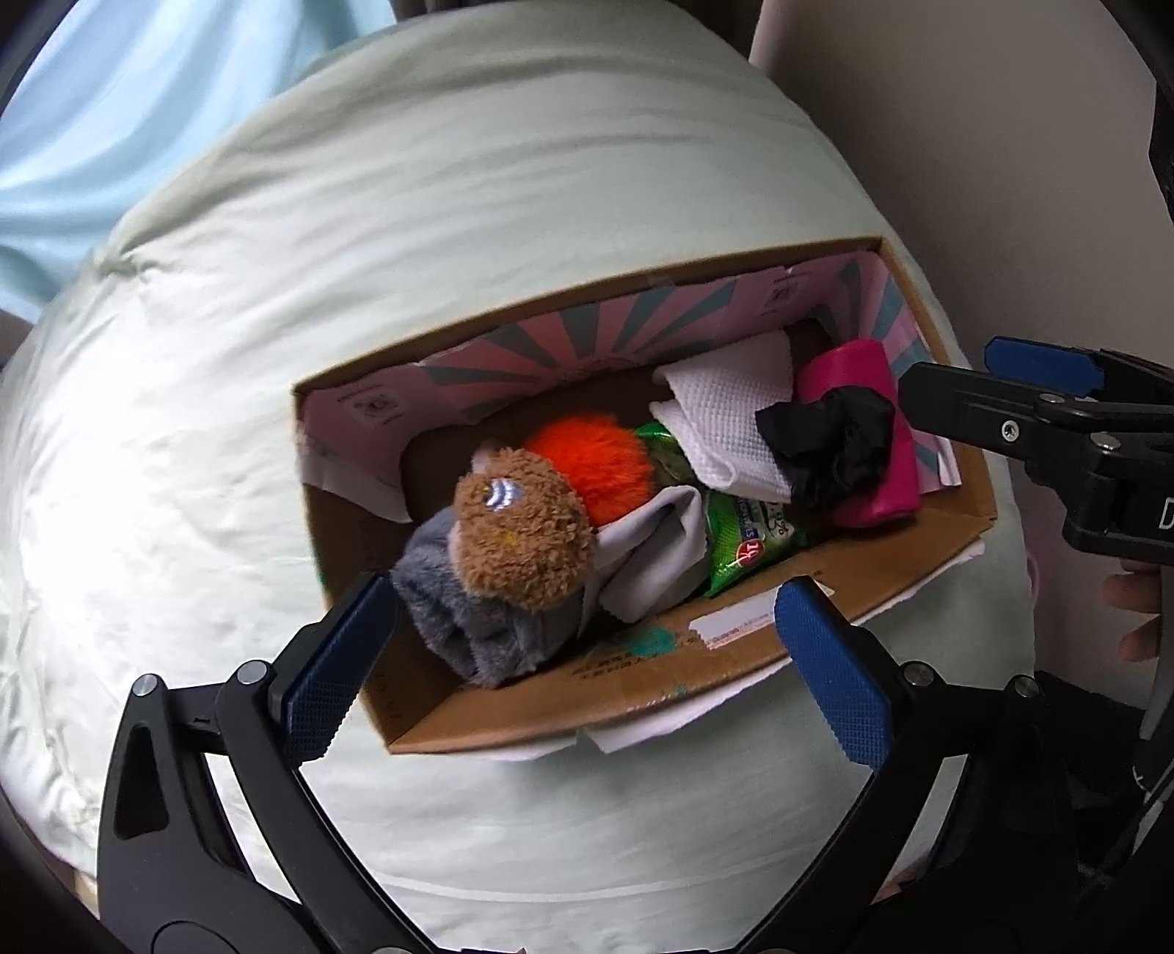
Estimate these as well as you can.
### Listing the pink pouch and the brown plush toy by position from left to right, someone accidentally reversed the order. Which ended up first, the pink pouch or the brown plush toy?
the pink pouch

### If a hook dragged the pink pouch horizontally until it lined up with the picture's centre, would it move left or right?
left

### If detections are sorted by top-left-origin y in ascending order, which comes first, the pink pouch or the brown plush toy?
the pink pouch

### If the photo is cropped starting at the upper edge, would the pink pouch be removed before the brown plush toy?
yes

